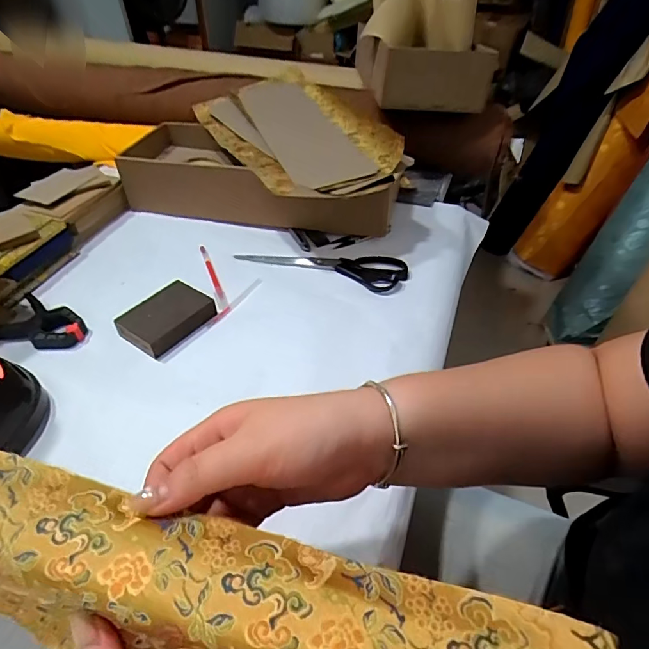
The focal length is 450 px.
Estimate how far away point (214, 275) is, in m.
0.63
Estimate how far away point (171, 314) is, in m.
0.54
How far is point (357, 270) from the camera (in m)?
0.64
